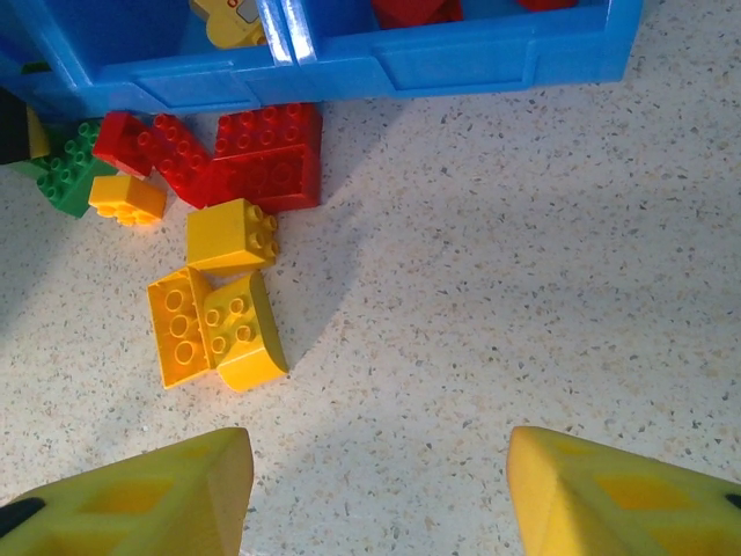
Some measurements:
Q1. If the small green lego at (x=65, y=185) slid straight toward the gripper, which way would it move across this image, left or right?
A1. Right.

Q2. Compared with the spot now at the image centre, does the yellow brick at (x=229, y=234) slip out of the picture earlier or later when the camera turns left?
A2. Later.

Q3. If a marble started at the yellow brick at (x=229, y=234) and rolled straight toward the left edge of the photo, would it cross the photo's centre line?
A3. No.

